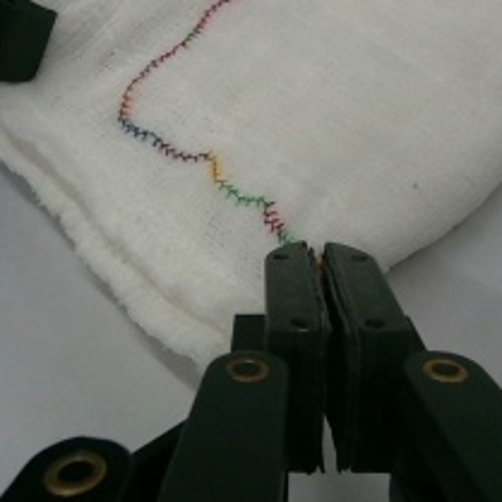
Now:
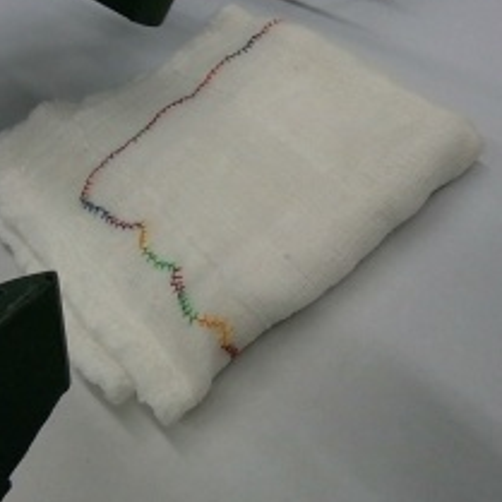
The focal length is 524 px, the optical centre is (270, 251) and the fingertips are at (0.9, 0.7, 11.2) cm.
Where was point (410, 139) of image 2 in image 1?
out of view
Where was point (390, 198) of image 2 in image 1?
out of view
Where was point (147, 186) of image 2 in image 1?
[211, 106]
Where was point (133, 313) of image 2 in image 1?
[219, 263]
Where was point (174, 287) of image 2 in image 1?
[269, 225]
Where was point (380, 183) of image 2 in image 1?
out of view
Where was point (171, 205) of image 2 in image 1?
[248, 130]
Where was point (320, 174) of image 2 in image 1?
[439, 87]
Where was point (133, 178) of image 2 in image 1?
[189, 96]
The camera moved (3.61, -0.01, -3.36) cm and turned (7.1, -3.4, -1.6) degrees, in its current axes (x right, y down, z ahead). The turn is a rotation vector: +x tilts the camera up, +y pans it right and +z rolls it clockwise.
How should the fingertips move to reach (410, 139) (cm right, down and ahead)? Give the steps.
Match in image 1: out of view, so can't triangulate
Estimated depth ≈ 16.9 cm
Right of the camera = (x − centre x) × depth ÷ focal length = (410 − 270) × 16.9 ÷ 524 = 4.5 cm
Down from the camera = (y − centre y) × depth ÷ focal length = (139 − 251) × 16.9 ÷ 524 = -3.6 cm
From the fingertips = (right, down, depth) − fingertips = (4.5, -3.6, 16.9) − (0.9, 0.7, 11.2) = (3.6, -4.3, 5.7) cm
Would the fingertips close on that exact spot? no
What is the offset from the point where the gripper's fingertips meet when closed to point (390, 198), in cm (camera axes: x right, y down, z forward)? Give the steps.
Match in image 1: out of view, so can't triangulate
Estimated depth ≈ 16.2 cm
Right of the camera = (x − centre x) × depth ÷ focal length = (390 − 270) × 16.2 ÷ 524 = 3.7 cm
Down from the camera = (y − centre y) × depth ÷ focal length = (198 − 251) × 16.2 ÷ 524 = -1.6 cm
From the fingertips = (right, down, depth) − fingertips = (3.7, -1.6, 16.2) − (0.9, 0.7, 11.2) = (2.8, -2.3, 5.0) cm
Would the fingertips close on that exact spot? no
